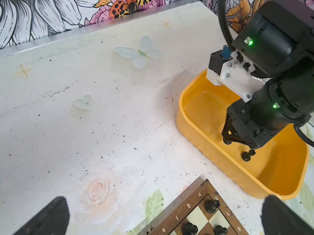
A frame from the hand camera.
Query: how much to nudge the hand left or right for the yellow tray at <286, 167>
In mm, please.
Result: Right by 234 mm
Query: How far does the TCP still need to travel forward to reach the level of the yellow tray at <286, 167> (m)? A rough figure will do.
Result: 0.22 m
